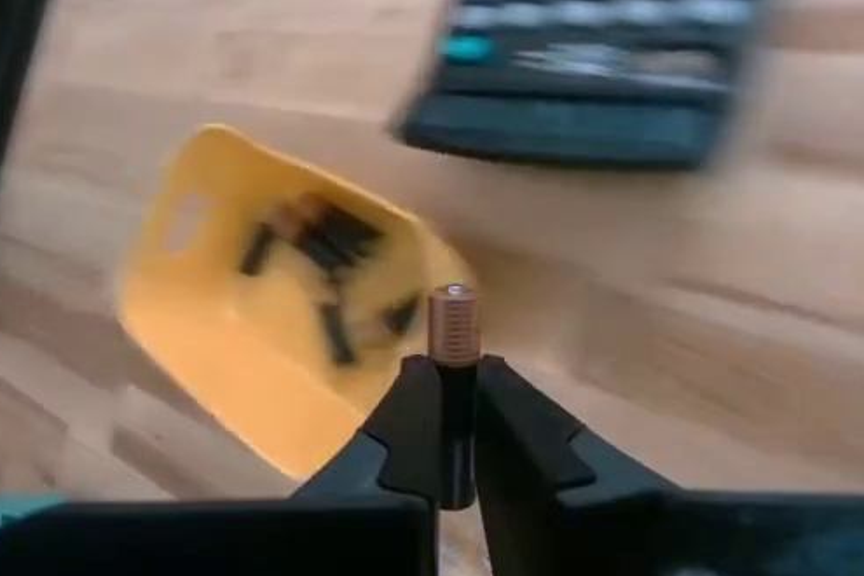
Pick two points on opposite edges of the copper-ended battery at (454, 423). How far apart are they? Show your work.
Real size ≈ 3.8 cm
Endpoints: (454, 285), (454, 508)
Size in the image = 508 - 285 = 223 px
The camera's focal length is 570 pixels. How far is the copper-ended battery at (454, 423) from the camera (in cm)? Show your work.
Depth = focal length · real size / size in the image = 570 · 3.8 / 223 = 9.7 cm
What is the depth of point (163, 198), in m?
0.263
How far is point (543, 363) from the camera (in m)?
0.226
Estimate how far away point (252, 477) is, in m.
0.289
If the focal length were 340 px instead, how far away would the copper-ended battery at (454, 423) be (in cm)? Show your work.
Depth = focal length · real size / size in the image = 340 · 3.8 / 223 = 5.8 cm
